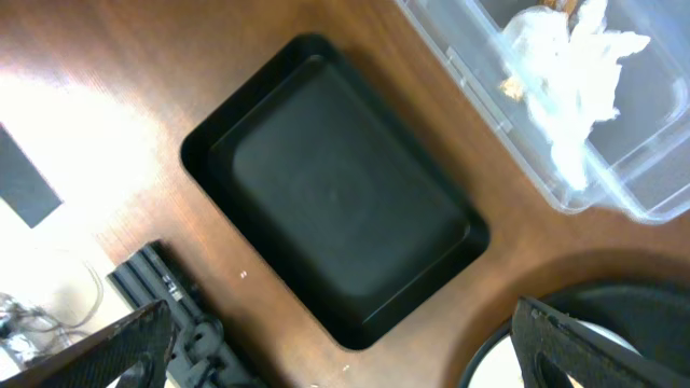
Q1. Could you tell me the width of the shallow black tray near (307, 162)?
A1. 7.8 inches

